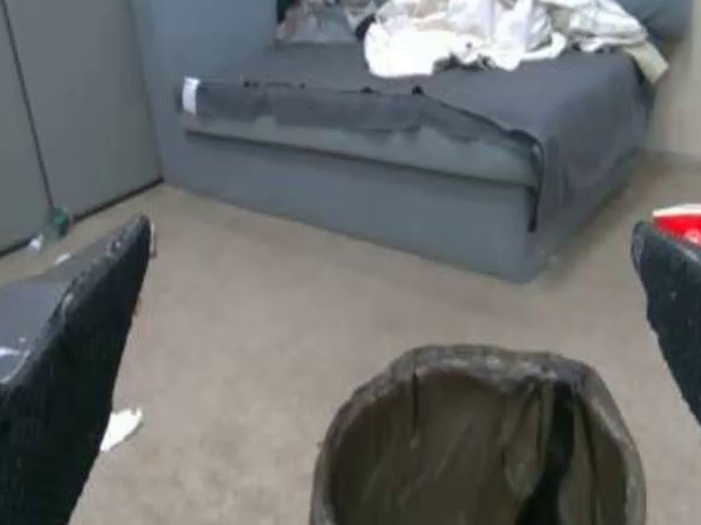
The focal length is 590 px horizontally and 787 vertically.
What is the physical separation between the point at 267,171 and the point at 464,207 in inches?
25.35

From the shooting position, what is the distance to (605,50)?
1.40 meters

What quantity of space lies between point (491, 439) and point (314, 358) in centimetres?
58.4

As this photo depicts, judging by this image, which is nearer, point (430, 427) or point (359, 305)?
point (430, 427)

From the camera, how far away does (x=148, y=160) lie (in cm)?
210.3

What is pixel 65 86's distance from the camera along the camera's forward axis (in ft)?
6.05

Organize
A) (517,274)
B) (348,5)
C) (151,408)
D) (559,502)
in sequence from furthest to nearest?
(348,5), (517,274), (151,408), (559,502)

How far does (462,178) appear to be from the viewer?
1.24 metres

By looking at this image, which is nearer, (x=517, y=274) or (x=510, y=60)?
(x=517, y=274)

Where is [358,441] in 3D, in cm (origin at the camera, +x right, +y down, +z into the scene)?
(0.7, 12.4, 54.9)

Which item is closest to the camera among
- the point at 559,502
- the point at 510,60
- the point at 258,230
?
the point at 559,502

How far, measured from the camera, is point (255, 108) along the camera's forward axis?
1.60 meters

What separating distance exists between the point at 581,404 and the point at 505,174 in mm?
674

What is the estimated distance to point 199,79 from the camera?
1.80m

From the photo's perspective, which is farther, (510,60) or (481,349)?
(510,60)

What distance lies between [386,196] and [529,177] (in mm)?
378

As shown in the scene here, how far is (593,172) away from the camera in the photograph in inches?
50.63

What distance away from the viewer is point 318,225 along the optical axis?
5.279 ft

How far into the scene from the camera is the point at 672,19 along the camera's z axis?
1497mm

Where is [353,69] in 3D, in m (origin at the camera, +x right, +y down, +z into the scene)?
(0.008, -0.380, 1.542)

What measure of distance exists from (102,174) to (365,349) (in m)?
1.28

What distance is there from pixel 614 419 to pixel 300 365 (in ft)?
2.29

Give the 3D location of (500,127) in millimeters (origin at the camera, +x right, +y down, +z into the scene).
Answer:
(286, -193, 1128)
